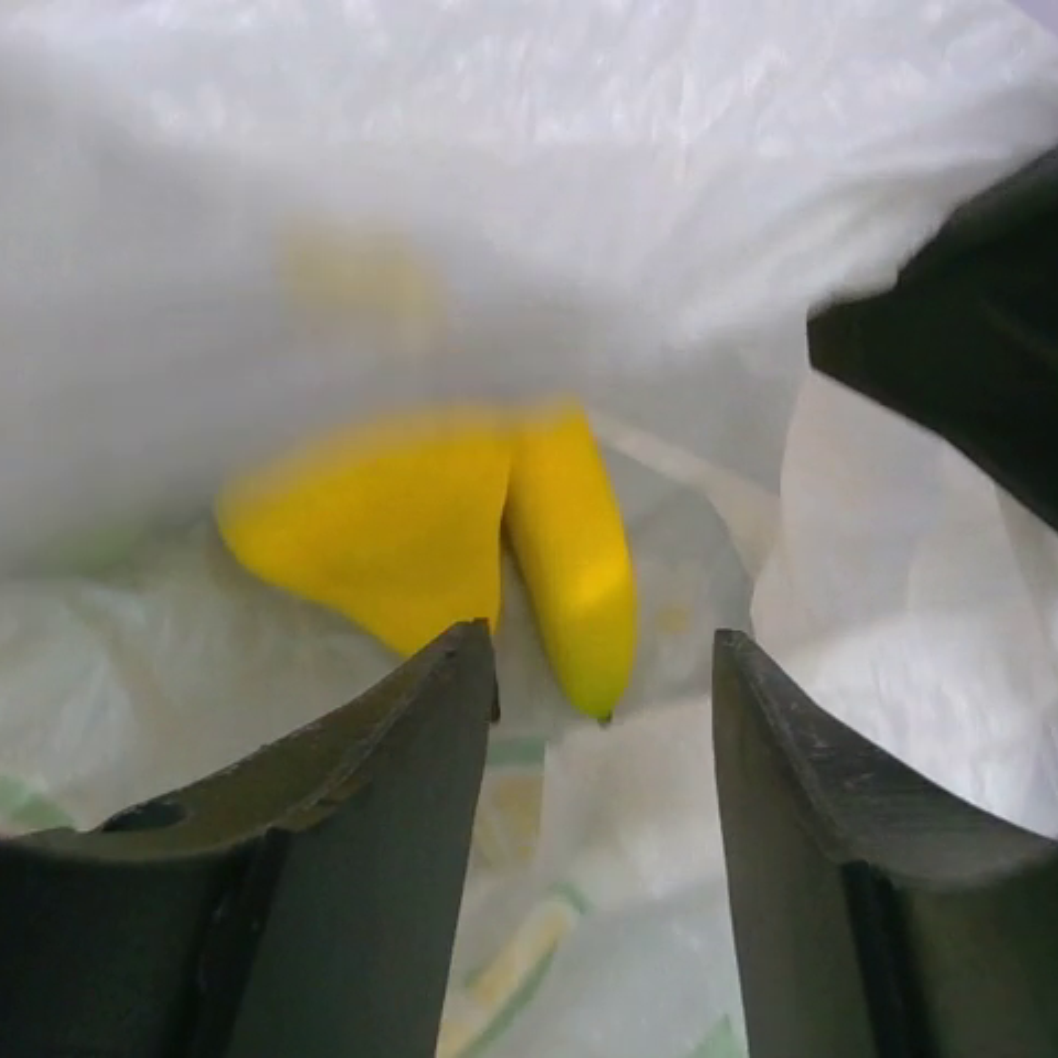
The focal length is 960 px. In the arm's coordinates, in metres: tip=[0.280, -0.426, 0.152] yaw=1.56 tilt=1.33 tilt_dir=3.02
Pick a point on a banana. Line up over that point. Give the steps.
Banana: at (567, 534)
Where the gripper would land: (404, 776)
Gap right in the image ≈ 0.026 m
Gap up in the image ≈ 0.058 m
Image right, in the arm's axes = (cos(yaw), sin(yaw)) = (cos(1.56), sin(1.56)) = (0.011, 1.000)
Image up, in the arm's axes = (-sin(yaw), cos(yaw)) = (-1.000, 0.011)
Move = gap right × image right + gap up × image up = 0.026 × (0.011, 1.000) + 0.058 × (-1.000, 0.011) = (-0.058, 0.027) m
New position = tip + move = (0.280, -0.426) + (-0.058, 0.027) = (0.222, -0.399) m
Distance to move = √((-0.058)² + 0.027²) = 0.064 m
Lined up to begin with (within 0.02 m)? 0.064 ≥ 0.02, so no
